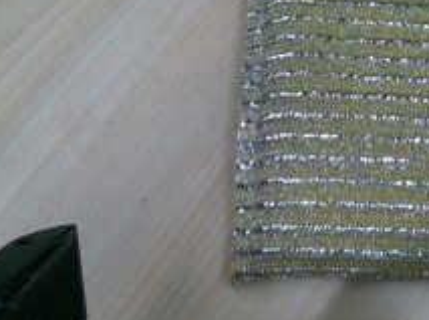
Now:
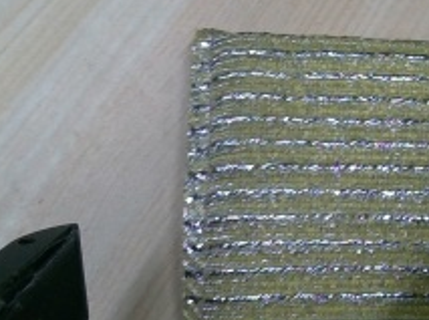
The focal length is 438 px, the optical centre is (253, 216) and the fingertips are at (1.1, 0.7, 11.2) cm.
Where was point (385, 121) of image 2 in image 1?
[417, 61]
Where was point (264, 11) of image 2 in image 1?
out of view
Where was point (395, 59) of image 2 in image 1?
[427, 10]
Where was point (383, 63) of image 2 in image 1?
[416, 13]
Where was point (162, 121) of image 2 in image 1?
[217, 62]
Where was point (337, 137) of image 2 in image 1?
[375, 73]
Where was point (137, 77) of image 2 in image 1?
[197, 25]
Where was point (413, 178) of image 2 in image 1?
out of view
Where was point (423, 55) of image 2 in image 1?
out of view
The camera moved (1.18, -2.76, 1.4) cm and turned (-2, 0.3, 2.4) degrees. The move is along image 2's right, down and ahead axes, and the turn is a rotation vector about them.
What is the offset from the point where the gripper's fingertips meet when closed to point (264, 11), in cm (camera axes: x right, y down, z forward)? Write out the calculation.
Match in image 1: out of view, so can't triangulate
Depth by eye ≈ 13.0 cm
Right of the camera = (x - centre x) * depth / focal length = (264 - 253) * 13.0 / 438 = 0.3 cm
Down from the camera = (y - centre y) * depth / focal length = (11 - 216) * 13.0 / 438 = -6.1 cm
From the fingertips = (right, down, depth) - fingertips = (0.3, -6.1, 13.0) - (1.1, 0.7, 11.2) = (-0.8, -6.8, 1.8) cm
Would closing now pinch that exact spot? no
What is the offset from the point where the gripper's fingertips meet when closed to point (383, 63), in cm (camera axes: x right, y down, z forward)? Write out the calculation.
Match in image 1: (416, 13)
Lens distortion: small
With the camera's turn undone = (416, 13) rotated by (2, -0.3, -2.4) degrees = (407, -12)
Parallax in y = -12 - 63 = -75 px
Pixels from centre = -12 - 216 = -228 px
Depth = (focal length * move down - pixels from centre * move ahead) / parallax = (438 * (-2.76) - (-228) * 1.4) / (-75) = (-1208.88 - (-319.2)) / (-75) = -889.68 / (-75) = 11.9 cm
Right of the camera = (x - centre x) * depth / focal length = (383 - 253) * 11.9 / 438 = 3.5 cm
Down from the camera = (y - centre y) * depth / focal length = (63 - 216) * 11.9 / 438 = -4.2 cm
From the fingertips = (right, down, depth) - fingertips = (3.5, -4.2, 11.9) - (1.1, 0.7, 11.2) = (2.4, -4.9, 0.7) cm
Would closing now pinch that exact spot? no
